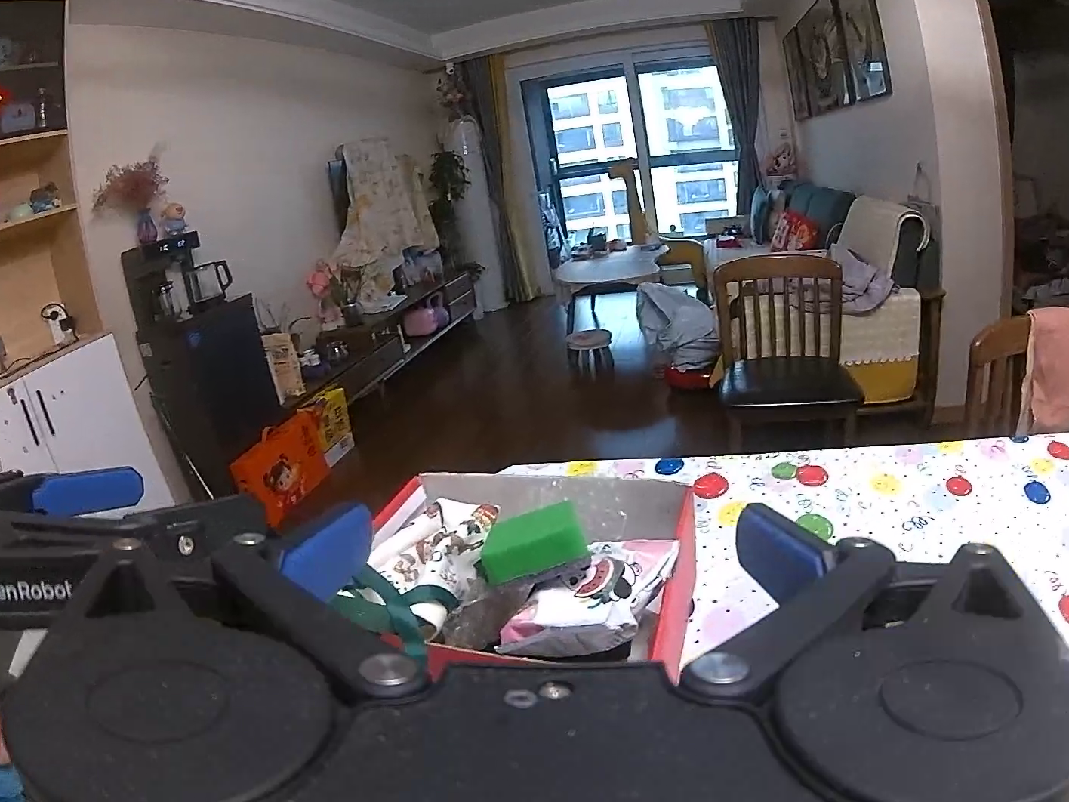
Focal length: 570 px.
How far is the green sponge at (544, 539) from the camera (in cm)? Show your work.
Physical span ~ 6.6 cm
Edge pixels: (480, 555), (582, 530)
Span in the image = sqrt((582 - 480)**2 + (555 - 530)**2) = 105 px
Depth = focal length * physical span / span in the image = 570 * 6.6 / 105 = 35.8 cm
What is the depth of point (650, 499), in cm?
47.8
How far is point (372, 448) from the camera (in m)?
2.621
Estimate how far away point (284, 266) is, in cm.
279.2
